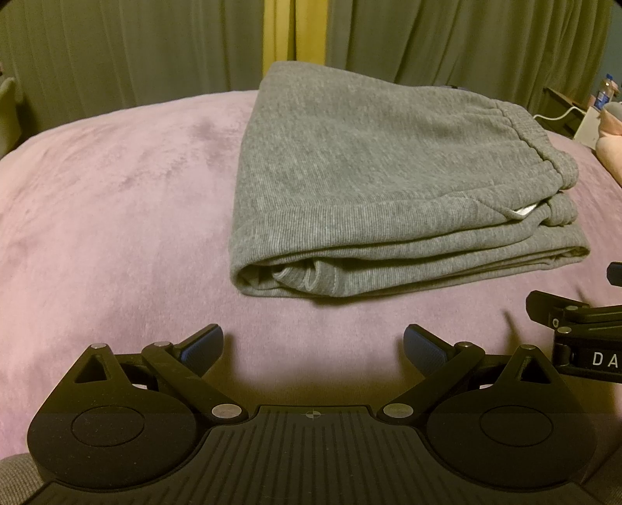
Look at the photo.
estimated 3D distance, point [180, 279] to point [458, 237]:
207 mm
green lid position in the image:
green lid not found
point [420, 70] camera range:
1034 mm
pink bed cover (x, y):
[109, 202]
